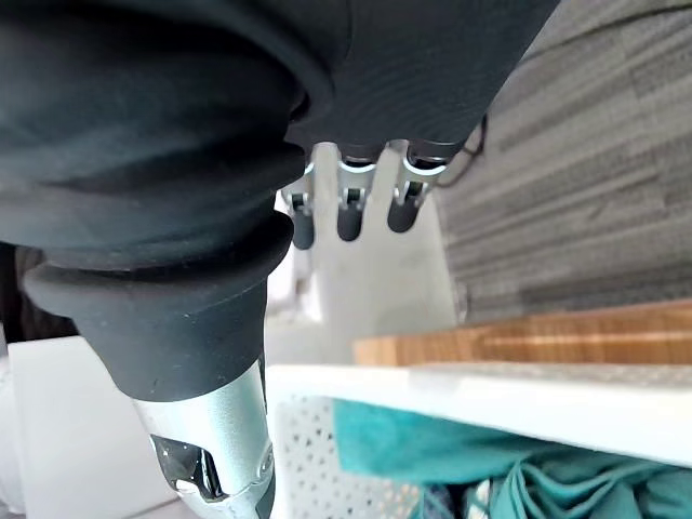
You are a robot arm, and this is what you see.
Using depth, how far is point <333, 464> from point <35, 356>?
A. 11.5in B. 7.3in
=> A
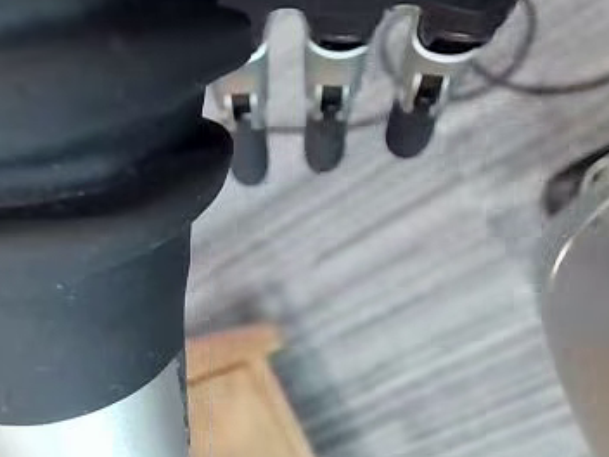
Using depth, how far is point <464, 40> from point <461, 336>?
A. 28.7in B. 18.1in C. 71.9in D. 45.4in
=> B
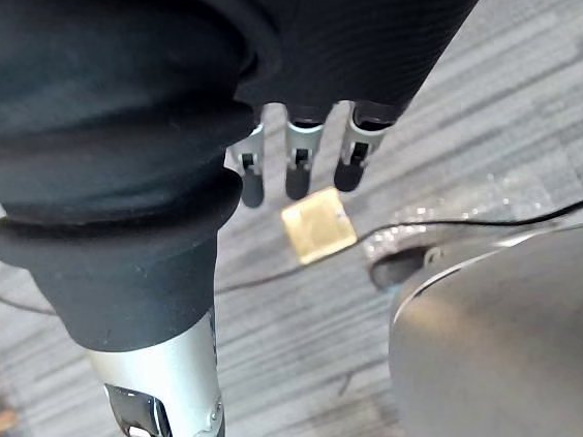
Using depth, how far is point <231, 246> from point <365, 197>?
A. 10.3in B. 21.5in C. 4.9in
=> A
